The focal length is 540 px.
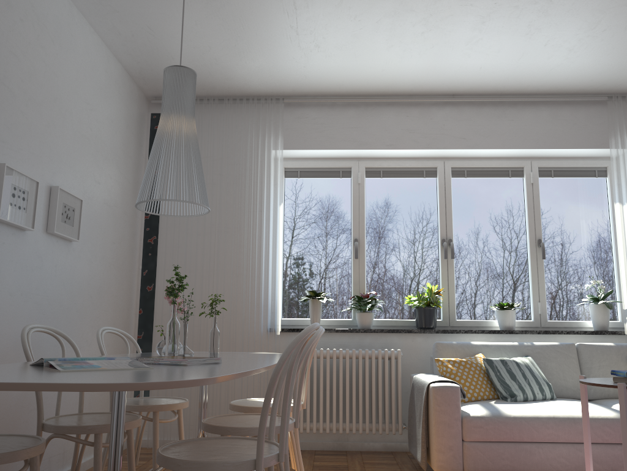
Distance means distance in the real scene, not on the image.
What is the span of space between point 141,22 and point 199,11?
0.44m

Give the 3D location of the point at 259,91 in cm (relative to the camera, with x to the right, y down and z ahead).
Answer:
(-45, -130, 458)

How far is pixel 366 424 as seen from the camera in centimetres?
405

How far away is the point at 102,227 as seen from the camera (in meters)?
3.82

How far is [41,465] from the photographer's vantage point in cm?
303

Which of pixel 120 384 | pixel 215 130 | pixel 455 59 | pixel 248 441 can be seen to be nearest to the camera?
pixel 120 384

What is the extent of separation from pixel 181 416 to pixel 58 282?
108 centimetres

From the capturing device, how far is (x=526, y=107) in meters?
4.65

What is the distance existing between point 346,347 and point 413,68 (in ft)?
7.36

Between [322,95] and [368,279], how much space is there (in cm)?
163

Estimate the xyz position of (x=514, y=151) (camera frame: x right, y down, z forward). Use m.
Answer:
(1.72, -0.80, 4.64)

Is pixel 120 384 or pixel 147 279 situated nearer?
pixel 120 384

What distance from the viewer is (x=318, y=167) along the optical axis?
486cm

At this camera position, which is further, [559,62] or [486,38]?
[559,62]

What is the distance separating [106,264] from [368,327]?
2.07 meters

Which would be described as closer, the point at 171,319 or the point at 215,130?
the point at 171,319

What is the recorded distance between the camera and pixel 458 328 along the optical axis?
4581 mm

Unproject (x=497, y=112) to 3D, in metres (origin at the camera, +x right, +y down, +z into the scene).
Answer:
(1.57, -1.13, 4.65)

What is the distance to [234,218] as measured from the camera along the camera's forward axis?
4482 millimetres

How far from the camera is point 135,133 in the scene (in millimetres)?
4450

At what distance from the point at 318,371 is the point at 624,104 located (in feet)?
11.1

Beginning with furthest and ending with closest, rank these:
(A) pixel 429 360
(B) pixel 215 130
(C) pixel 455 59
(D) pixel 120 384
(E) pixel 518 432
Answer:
(B) pixel 215 130
(A) pixel 429 360
(C) pixel 455 59
(E) pixel 518 432
(D) pixel 120 384

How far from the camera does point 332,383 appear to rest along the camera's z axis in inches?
170
